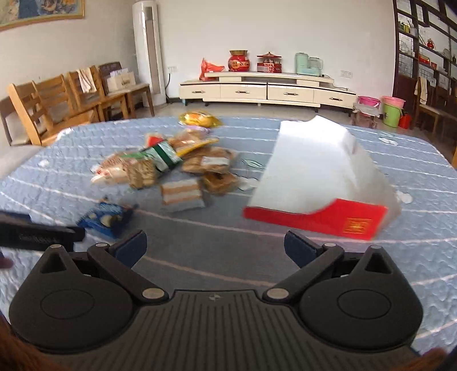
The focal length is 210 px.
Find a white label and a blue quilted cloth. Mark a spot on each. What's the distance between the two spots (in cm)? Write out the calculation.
White label: pixel (207, 160), depth ≈ 33.2 cm
Blue quilted cloth: pixel (210, 247), depth ≈ 21.2 cm
Difference across the image ≈ 10.2 cm
Depth difference = 33.2 − 21.2 = 12.0 cm
Straight-line distance = √(difference across the image² + depth difference²) = √(10.2² + 12.0²) = 15.7 cm
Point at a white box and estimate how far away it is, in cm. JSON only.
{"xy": [122, 81], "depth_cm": 204.8}
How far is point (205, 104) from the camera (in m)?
2.640
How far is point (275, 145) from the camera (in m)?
0.402
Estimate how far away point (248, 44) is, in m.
2.187
